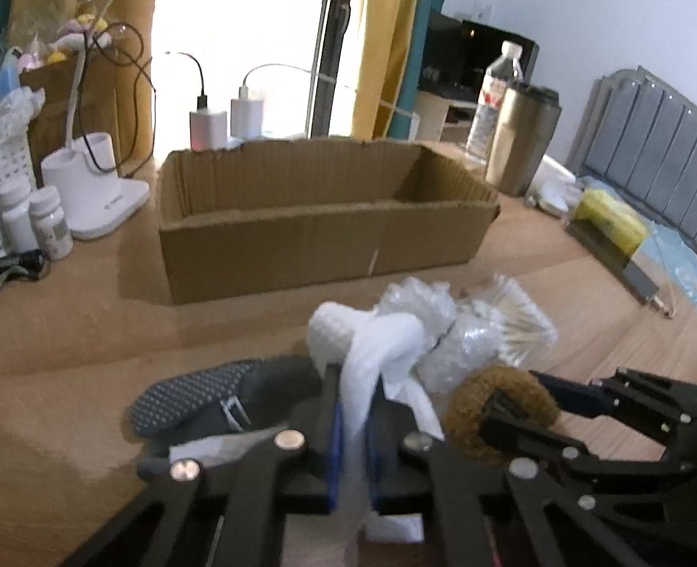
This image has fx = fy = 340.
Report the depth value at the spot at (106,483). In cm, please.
Approximately 11.5 cm
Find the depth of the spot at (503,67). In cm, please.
Approximately 42.3 cm
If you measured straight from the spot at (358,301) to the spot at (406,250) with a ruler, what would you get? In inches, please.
Approximately 2.1 in
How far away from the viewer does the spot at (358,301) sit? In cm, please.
Approximately 24.4 cm
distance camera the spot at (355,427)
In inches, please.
Approximately 3.8 in
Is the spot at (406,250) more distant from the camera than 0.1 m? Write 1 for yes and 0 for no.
1
